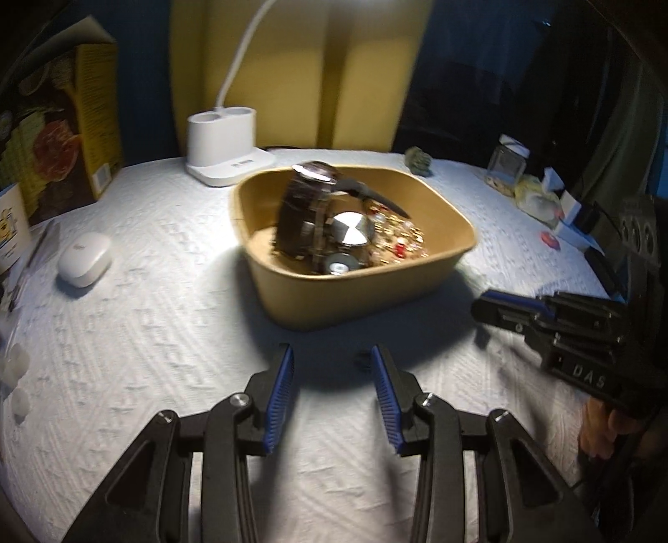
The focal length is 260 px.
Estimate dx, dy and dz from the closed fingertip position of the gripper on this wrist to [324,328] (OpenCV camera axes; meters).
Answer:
(-0.004, -0.008, 0.028)

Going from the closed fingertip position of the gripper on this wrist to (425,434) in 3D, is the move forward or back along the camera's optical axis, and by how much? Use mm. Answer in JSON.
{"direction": "back", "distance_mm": 64}

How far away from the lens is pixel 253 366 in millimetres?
134

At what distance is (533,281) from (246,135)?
396 millimetres

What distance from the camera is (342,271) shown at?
0.576 feet

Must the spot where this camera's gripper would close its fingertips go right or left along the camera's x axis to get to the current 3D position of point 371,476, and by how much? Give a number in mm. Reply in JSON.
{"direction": "right", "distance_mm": 21}

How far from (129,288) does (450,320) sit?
243 millimetres

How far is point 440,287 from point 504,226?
21.3 centimetres

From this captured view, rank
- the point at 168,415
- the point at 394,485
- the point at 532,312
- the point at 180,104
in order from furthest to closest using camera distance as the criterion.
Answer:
1. the point at 180,104
2. the point at 532,312
3. the point at 394,485
4. the point at 168,415

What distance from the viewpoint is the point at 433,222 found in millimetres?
209

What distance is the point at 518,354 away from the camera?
165 millimetres

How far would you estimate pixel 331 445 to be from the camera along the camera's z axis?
0.369 ft

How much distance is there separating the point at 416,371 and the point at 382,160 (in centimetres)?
34.8

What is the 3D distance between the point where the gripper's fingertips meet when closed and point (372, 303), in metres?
0.04

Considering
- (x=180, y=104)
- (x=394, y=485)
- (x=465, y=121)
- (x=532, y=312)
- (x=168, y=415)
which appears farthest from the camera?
(x=465, y=121)

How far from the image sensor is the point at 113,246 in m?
0.17

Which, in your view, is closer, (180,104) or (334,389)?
(334,389)

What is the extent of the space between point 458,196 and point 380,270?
30.5cm

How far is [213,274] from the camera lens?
0.17 meters

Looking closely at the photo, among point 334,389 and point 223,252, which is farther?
point 223,252

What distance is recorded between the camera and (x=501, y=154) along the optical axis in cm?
36.1

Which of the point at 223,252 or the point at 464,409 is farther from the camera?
the point at 223,252

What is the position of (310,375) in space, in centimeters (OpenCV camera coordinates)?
(-1.1, 5.0, 13.7)

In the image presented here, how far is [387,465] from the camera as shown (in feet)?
0.35

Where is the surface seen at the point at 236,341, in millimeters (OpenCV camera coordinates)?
(-56, 33, 142)

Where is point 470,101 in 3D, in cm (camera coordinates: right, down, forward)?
(32.3, -42.3, 41.2)

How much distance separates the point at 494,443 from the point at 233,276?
177 millimetres
